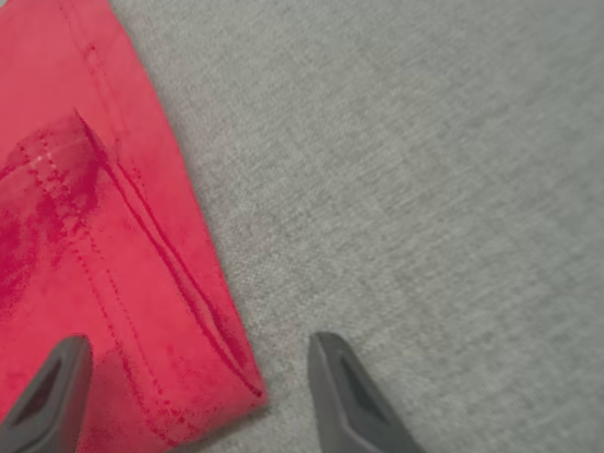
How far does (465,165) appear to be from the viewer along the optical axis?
0.103 m

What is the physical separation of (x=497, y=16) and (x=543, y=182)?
0.041m

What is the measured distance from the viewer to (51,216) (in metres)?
0.118

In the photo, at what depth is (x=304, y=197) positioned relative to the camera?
4.39 inches

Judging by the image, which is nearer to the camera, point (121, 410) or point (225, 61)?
point (121, 410)

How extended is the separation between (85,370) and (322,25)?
0.322ft

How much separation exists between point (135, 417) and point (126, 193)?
0.054 meters

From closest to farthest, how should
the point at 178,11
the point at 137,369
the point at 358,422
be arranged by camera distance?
1. the point at 358,422
2. the point at 137,369
3. the point at 178,11

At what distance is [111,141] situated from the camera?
0.457 feet

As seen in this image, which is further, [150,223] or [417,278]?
[150,223]

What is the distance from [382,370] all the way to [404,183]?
3.5 cm

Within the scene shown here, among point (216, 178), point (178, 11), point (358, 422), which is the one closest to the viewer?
point (358, 422)

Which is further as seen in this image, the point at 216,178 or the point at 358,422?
the point at 216,178

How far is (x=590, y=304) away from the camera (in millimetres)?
84

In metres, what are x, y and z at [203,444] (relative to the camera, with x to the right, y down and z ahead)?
(-0.017, 0.039, 0.093)

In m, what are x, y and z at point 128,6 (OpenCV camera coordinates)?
(-0.063, -0.080, 0.192)

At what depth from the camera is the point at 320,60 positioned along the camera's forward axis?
131 mm

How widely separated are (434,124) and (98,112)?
0.307ft

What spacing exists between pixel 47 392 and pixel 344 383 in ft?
0.158

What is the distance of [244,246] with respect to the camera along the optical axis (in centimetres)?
11.2

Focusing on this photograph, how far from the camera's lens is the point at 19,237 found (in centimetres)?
11.6

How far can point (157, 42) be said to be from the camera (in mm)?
168

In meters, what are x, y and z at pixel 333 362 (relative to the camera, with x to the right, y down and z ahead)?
(0.005, 0.022, 0.088)
